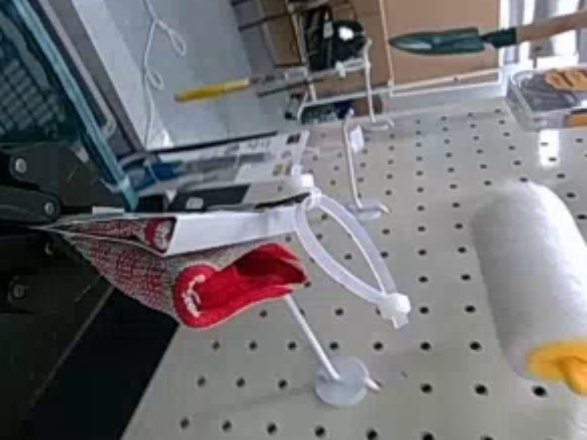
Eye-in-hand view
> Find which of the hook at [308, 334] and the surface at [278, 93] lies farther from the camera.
That would be the surface at [278, 93].
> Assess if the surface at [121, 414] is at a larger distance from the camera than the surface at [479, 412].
yes
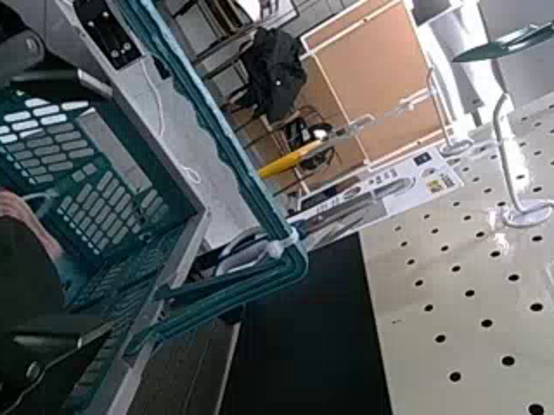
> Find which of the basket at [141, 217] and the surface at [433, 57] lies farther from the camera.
That would be the surface at [433, 57].
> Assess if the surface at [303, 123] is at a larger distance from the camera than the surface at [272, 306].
yes
